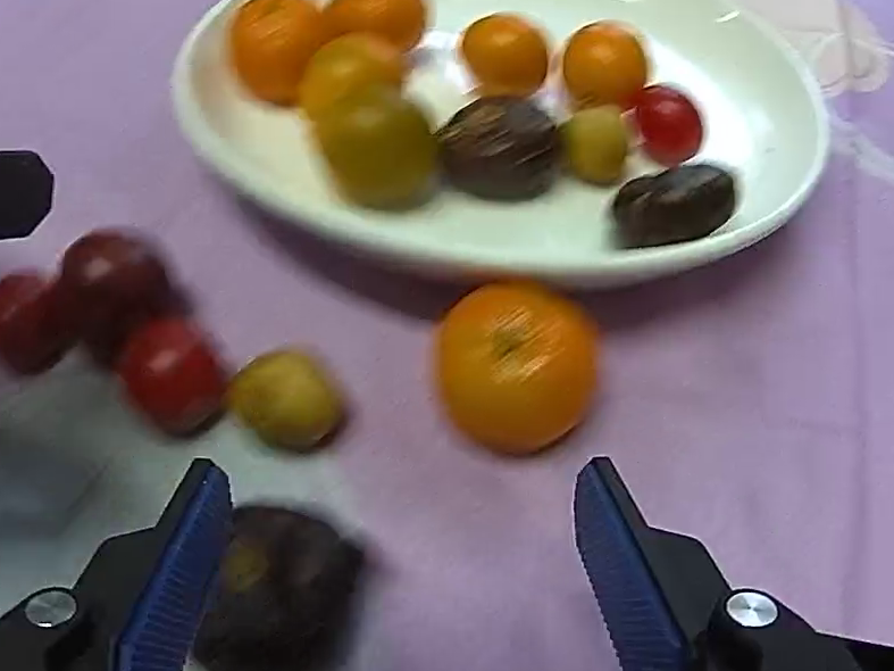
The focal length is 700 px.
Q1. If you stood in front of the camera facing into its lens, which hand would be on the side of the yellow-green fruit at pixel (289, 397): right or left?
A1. right

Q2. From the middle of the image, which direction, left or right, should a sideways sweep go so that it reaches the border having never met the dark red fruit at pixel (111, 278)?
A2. right

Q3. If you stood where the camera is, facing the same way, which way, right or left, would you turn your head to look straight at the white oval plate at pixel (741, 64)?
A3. right

